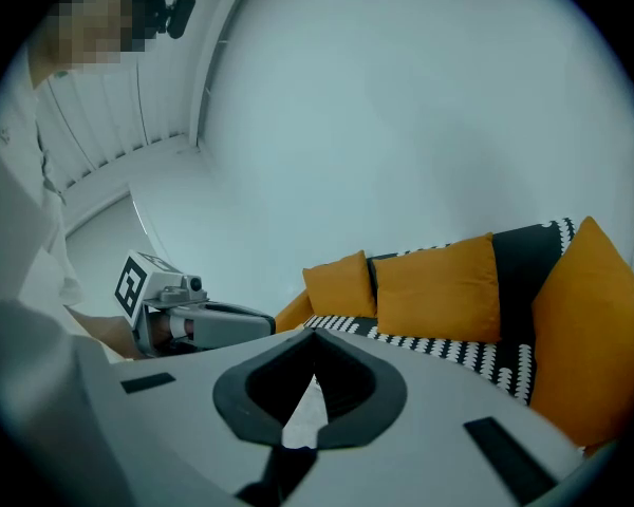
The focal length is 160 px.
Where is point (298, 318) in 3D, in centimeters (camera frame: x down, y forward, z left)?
(49.6, 116.5, 14.0)

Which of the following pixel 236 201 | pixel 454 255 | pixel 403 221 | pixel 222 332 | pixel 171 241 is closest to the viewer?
pixel 222 332

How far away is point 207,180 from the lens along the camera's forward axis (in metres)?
1.660

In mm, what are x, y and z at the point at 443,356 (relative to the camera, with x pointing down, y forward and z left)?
(387, 448, -473)

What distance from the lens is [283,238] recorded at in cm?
146.8

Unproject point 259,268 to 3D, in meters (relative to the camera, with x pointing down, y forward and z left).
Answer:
(0.183, 1.818, 0.680)

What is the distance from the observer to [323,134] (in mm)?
737

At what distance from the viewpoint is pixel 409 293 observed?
0.612 metres

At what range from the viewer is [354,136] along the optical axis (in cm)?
64.9

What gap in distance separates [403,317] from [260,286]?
5.138ft

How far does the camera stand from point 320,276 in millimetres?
1056

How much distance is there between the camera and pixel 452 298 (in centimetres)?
47.7

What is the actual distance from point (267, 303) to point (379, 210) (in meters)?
1.592

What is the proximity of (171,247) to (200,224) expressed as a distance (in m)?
0.416

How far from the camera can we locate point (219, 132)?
1.371m

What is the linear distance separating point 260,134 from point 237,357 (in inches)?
55.83

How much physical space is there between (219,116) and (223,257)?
1.582m

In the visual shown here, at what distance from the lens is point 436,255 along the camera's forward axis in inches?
21.65

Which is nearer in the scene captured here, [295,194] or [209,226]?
[295,194]

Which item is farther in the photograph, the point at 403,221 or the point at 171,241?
the point at 171,241

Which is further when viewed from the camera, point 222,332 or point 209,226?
point 209,226

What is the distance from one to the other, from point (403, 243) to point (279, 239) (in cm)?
110.9

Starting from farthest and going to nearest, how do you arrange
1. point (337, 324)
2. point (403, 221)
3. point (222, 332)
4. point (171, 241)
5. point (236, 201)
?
point (236, 201) → point (171, 241) → point (337, 324) → point (403, 221) → point (222, 332)
